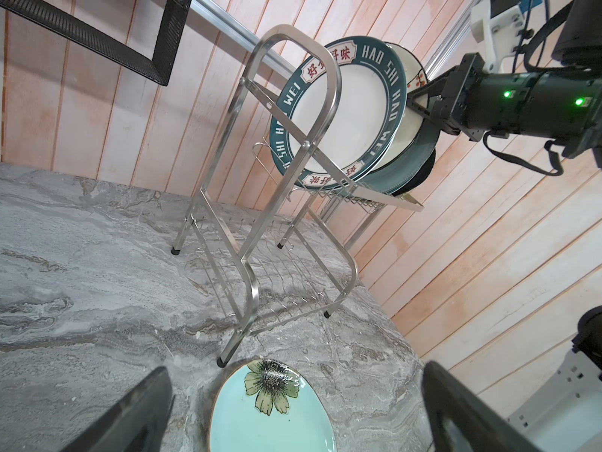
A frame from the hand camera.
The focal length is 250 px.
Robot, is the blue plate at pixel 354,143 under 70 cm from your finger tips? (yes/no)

yes

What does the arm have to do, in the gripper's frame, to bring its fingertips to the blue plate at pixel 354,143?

right 7.5 cm, up 3.4 cm and forward 28.0 cm

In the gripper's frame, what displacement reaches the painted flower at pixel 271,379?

left 4.0 cm, down 29.3 cm and forward 19.9 cm

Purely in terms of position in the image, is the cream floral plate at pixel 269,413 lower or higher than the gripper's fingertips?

lower

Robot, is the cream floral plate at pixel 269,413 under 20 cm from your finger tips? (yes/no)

no

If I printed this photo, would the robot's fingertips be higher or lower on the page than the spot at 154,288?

lower

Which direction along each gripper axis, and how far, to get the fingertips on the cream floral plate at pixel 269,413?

left 4.0 cm, down 30.2 cm and forward 15.6 cm

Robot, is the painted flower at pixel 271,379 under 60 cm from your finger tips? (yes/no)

yes

